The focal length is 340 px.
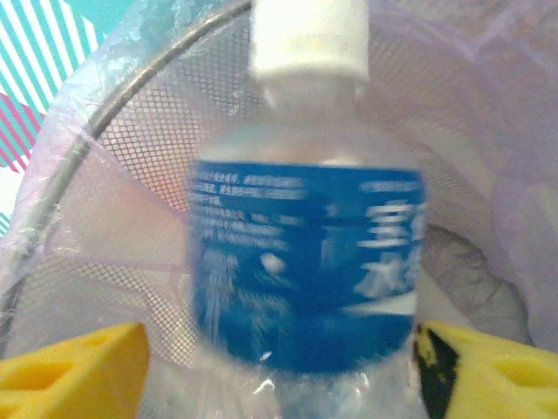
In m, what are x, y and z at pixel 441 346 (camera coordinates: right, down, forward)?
(0.039, 0.032, 0.080)

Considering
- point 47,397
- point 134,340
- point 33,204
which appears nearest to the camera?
point 47,397

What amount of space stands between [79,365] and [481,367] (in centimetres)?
7.9

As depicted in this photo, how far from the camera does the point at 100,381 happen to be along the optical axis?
72 millimetres

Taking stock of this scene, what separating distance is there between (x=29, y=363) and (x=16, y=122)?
0.237 m

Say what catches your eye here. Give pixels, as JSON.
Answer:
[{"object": "blue-labelled bottle", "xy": [305, 253]}]

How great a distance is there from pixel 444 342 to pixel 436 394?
1.6cm

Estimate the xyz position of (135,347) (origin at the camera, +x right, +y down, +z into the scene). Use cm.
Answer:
(-3.6, 3.6, 8.9)

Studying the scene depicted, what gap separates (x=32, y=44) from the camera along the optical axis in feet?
0.627

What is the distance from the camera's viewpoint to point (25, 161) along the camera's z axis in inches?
11.13

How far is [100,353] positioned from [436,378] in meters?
0.078

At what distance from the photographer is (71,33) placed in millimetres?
188

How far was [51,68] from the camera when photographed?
0.206 meters

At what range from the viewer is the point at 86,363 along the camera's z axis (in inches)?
2.70

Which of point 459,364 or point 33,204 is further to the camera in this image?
point 33,204

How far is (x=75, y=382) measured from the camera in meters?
0.064

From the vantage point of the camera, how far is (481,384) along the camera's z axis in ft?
0.213

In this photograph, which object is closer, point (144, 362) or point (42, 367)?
point (42, 367)
